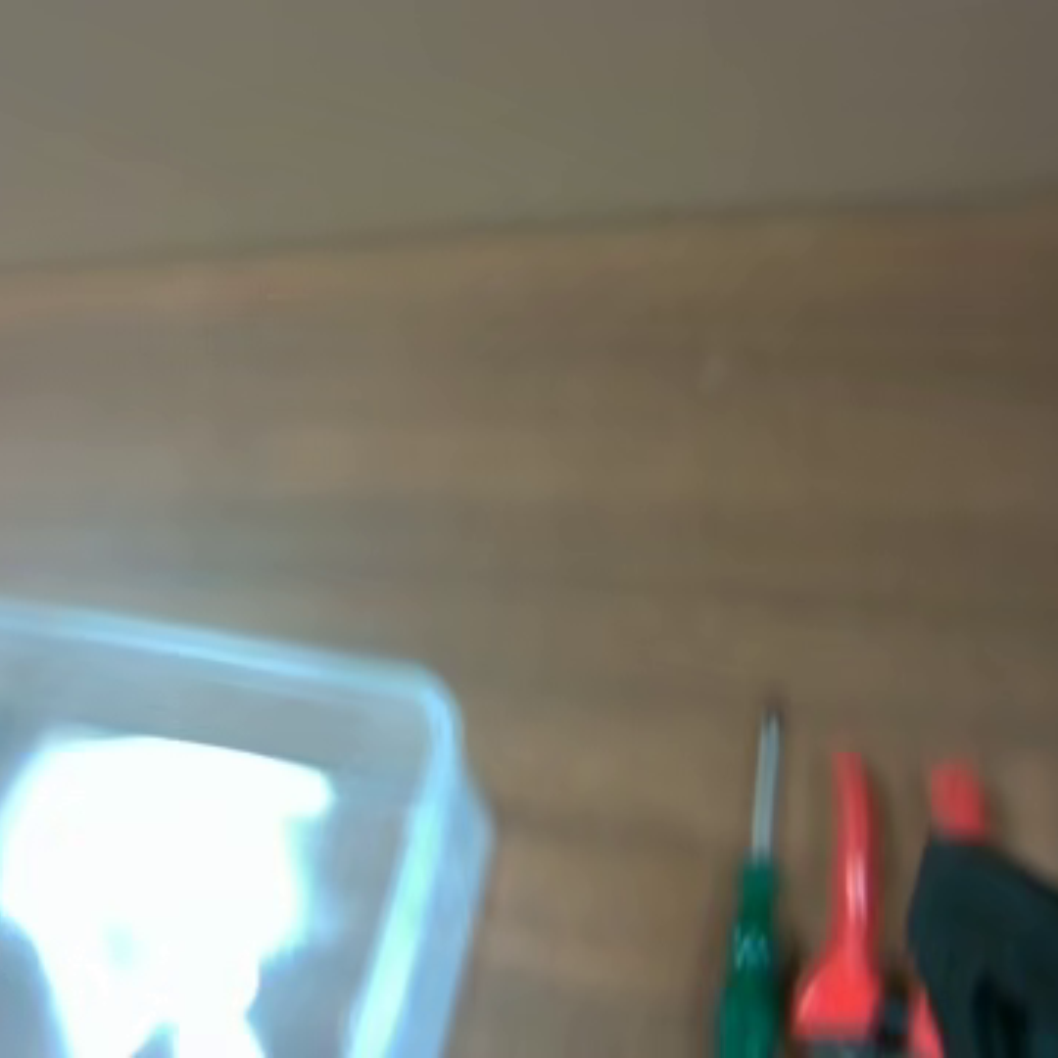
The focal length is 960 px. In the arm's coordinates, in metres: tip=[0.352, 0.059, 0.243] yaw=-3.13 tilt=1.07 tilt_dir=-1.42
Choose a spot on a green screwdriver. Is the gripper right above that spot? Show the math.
Green screwdriver: pixel (753, 880)
Going straight down, the gripper lands: below the image
Offset right in the image ≈ 0.041 m
Offset up in the image ≈ 0.062 m
Image right, in the arm's axes = (cos(yaw), sin(yaw)) = (cos(-3.13), sin(-3.13)) = (-1.000, -0.012)
Image up, in the arm's axes = (-sin(yaw), cos(yaw)) = (0.012, -1.000)
Move = offset right × image right + offset up × image up = 0.041 × (-1.000, -0.012) + 0.062 × (0.012, -1.000) = (-0.040, -0.062) m
New position = tip + move = (0.352, 0.059) + (-0.040, -0.062) = (0.312, -0.003) m
Length of the move = √((-0.040)² + (-0.062)²) = 0.074 m
Lined up (within 0.02 m)? 0.074 ≥ 0.02, so no
